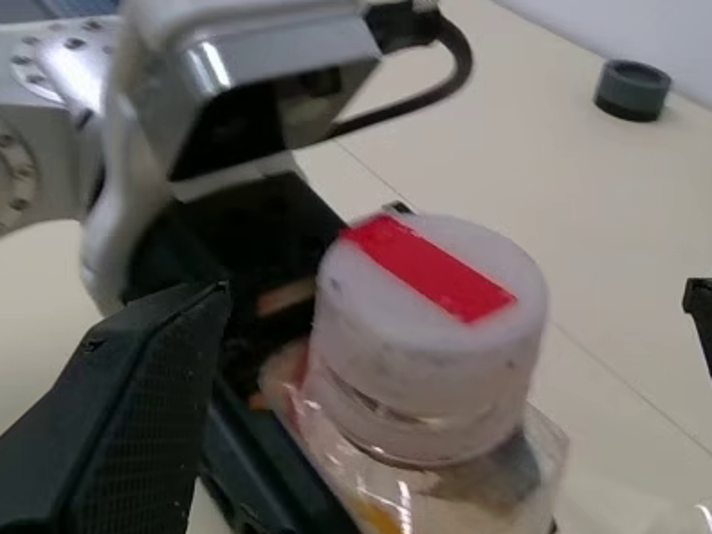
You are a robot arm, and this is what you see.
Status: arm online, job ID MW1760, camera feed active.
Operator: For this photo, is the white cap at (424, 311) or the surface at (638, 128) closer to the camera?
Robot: The white cap at (424, 311).
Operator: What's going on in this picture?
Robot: A robotic arm with a black gripper is at a clear, white-topped container marked with a red strip, while a small dark cylindrical object sits farther back on a pale surface.
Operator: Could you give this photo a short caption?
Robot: A robot gripper closes in around a clear container with a white lid.
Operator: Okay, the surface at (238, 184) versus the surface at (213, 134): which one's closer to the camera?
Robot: The surface at (213, 134).
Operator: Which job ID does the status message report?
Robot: Job ID MW1760
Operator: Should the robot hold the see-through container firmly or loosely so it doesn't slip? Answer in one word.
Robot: Firmly
